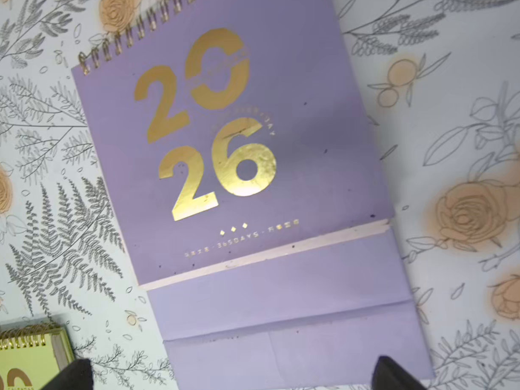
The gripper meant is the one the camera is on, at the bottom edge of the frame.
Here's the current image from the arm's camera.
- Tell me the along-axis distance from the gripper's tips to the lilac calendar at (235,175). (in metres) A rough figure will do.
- 0.09 metres
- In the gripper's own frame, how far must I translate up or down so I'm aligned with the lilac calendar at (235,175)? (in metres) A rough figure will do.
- up: 0.03 metres
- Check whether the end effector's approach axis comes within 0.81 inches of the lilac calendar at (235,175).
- no
